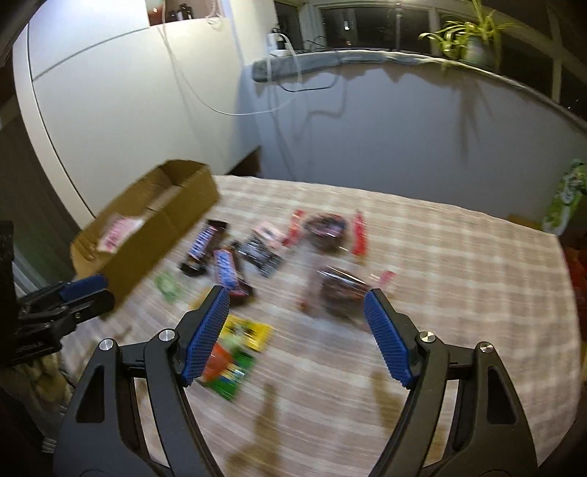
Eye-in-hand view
Question: The spot at <171, 340> vs the spot at <291, 110>, which is nearer the lens?
Answer: The closer one is the spot at <171, 340>.

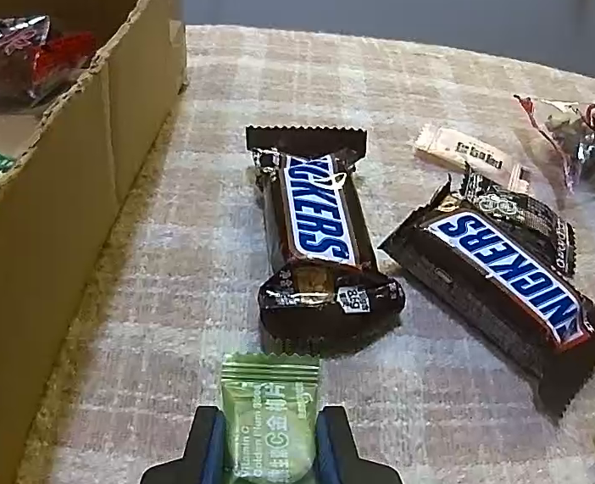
Question: The spot at <546, 26> vs the spot at <17, 102>, which is nearer the lens?
Answer: The closer one is the spot at <17, 102>.

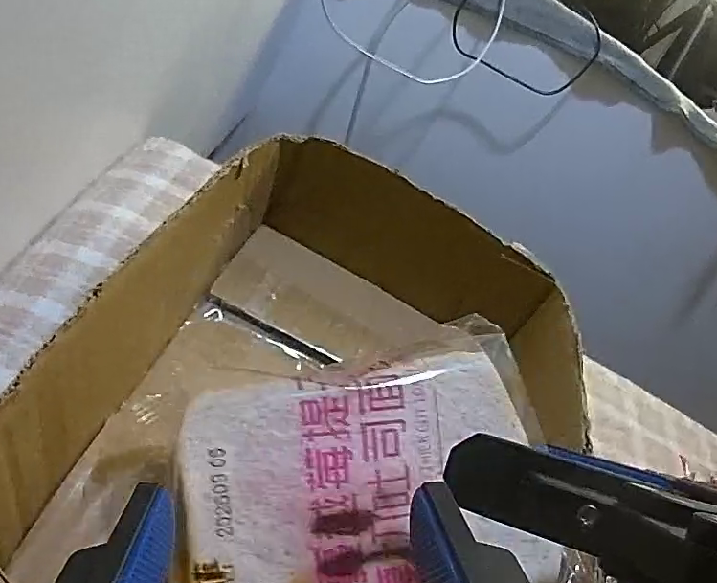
Question: The spot at <418, 15> vs the spot at <34, 165>, which is nearer the lens?
Answer: The closer one is the spot at <34, 165>.

